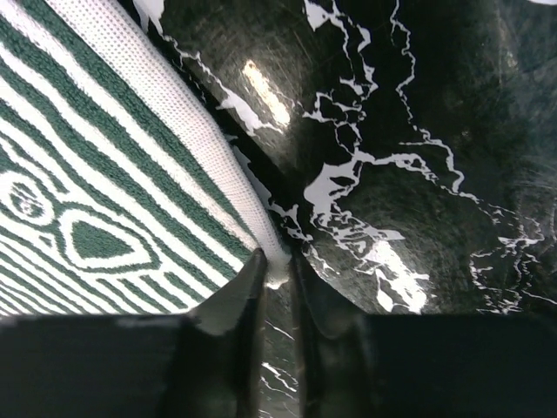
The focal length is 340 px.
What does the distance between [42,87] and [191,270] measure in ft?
0.33

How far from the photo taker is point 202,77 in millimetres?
106

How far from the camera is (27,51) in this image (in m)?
0.11

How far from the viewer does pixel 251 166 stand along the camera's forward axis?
0.12 metres

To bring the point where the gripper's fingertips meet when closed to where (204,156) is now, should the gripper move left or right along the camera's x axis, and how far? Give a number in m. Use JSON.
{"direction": "left", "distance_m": 0.026}

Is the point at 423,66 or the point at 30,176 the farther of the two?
the point at 30,176

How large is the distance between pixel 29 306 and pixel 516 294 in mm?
305

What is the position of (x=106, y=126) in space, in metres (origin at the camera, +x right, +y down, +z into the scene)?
(-0.064, -0.031, 0.124)

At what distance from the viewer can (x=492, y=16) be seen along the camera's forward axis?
8.0 cm

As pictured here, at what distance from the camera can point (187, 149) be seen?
0.401 ft

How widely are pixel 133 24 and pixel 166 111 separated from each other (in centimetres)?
2.6

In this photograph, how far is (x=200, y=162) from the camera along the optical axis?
12.5cm

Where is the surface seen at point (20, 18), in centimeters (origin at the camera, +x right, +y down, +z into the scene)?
(-8.0, -6.0, 10.4)

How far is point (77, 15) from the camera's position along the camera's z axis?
0.10m

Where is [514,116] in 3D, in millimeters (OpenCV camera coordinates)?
(64, -27, 93)

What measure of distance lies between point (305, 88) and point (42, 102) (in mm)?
97

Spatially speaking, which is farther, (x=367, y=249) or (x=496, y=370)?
(x=367, y=249)

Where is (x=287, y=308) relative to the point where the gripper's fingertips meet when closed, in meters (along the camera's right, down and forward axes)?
(0.005, 0.031, 0.031)

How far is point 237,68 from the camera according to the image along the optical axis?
0.10 metres

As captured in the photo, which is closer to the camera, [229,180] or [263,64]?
[263,64]

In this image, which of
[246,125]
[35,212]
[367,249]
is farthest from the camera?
[35,212]

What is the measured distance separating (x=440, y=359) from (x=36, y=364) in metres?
0.04

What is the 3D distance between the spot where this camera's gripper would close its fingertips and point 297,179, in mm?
41

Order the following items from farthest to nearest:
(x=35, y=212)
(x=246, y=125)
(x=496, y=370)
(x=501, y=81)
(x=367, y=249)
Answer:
(x=35, y=212), (x=367, y=249), (x=246, y=125), (x=501, y=81), (x=496, y=370)

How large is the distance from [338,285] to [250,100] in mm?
92

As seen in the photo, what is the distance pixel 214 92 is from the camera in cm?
10.8

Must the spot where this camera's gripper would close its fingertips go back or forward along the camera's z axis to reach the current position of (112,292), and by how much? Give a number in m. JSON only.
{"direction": "forward", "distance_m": 0.057}
